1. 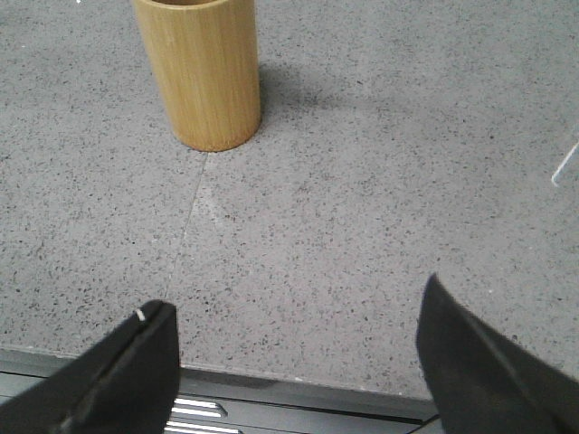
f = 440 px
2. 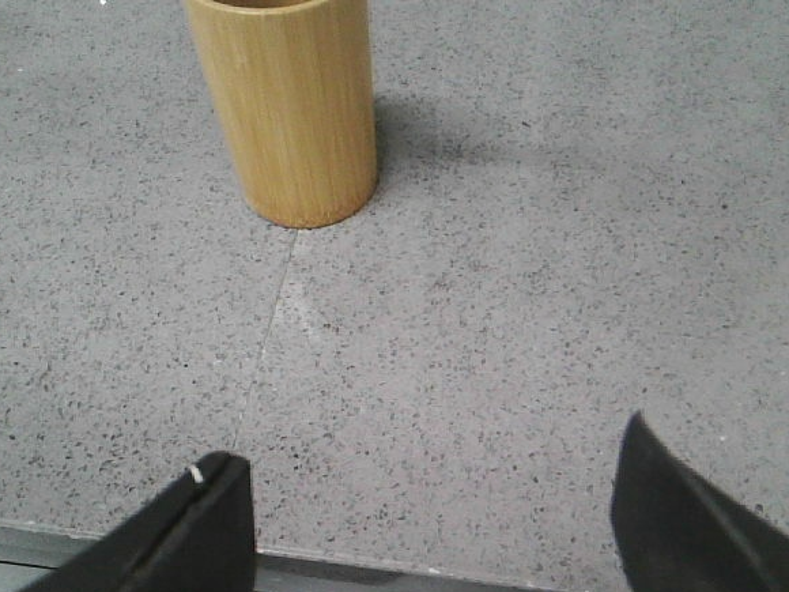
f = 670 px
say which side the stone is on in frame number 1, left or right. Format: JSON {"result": "left"}
